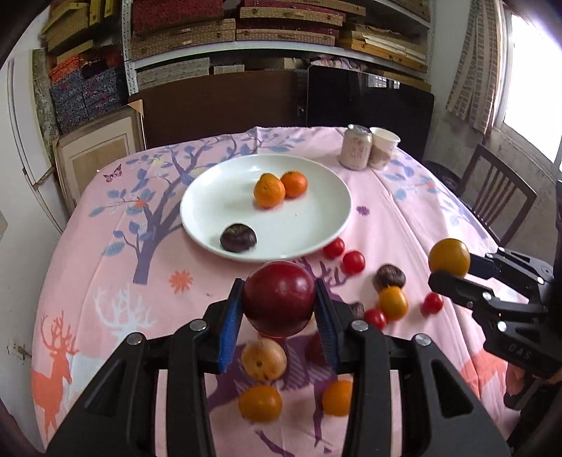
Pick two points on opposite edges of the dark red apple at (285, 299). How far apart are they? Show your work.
True size ~ 3.6 cm
Opposite edges: (242, 293), (314, 304)
Apparent size = sqrt((314 - 242)**2 + (304 - 293)**2) = 73 px
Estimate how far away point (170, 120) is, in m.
0.90
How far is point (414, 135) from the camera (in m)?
1.17
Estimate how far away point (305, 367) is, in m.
0.18
